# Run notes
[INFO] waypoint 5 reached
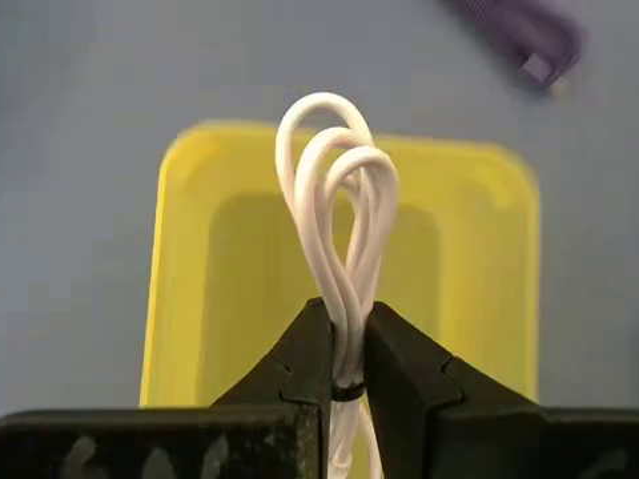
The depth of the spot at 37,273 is 196 millimeters.
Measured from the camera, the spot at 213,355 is 200 millimeters away.
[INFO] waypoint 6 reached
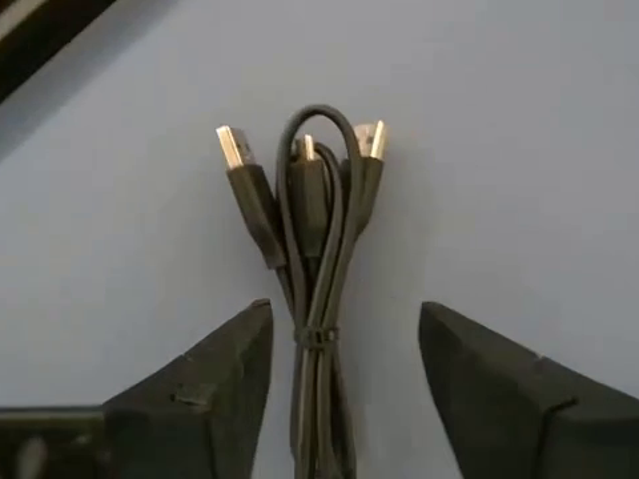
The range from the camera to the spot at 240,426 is 74 millimeters.
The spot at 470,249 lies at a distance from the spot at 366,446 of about 79 millimeters.
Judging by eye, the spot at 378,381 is 154 millimeters from the camera.
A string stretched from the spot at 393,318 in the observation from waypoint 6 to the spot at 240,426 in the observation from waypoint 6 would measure 91 millimeters.
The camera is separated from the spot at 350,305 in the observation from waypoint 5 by 94 millimeters.
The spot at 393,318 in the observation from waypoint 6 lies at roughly 156 millimeters from the camera.
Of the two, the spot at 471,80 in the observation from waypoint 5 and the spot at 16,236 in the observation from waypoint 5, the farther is the spot at 471,80 in the observation from waypoint 5.
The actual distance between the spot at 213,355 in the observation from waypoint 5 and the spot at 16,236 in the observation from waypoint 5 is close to 108 millimeters.
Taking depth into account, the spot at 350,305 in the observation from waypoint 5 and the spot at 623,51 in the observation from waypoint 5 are 245 millimeters apart.
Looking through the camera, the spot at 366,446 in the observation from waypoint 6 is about 152 millimeters away.
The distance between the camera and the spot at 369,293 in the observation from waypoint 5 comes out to 98 millimeters.
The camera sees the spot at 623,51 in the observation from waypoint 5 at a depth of 238 millimeters.
